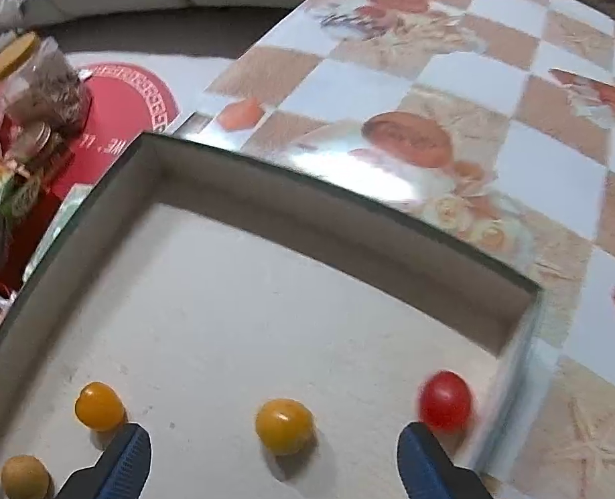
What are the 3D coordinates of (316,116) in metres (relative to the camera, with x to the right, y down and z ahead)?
(0.006, -0.081, 0.241)

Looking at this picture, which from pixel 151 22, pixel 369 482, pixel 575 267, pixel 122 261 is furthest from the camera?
pixel 151 22

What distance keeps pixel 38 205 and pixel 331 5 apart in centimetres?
41.7

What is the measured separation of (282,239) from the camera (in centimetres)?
19.8

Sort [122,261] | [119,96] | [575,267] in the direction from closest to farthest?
1. [575,267]
2. [122,261]
3. [119,96]

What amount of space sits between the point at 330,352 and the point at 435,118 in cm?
15.2

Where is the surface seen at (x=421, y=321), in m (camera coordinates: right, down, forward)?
(0.049, 0.029, 0.170)

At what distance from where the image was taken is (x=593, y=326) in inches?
6.22

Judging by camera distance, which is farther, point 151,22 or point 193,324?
point 151,22

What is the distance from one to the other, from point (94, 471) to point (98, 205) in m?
0.154

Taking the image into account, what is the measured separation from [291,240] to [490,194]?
4.15 inches

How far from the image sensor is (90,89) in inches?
26.16

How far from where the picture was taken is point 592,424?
13.7 centimetres

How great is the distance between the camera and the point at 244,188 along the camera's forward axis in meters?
0.203

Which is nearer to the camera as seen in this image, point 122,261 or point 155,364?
point 155,364

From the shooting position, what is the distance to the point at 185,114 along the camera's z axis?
263 millimetres

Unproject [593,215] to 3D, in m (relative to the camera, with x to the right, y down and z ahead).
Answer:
(0.156, -0.026, 0.186)

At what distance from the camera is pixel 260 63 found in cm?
27.9

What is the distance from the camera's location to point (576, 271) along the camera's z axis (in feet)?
0.565

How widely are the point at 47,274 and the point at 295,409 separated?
0.142 m

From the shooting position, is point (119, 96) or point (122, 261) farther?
point (119, 96)

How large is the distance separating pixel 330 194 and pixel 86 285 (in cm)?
13.9

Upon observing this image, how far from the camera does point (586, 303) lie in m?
0.164
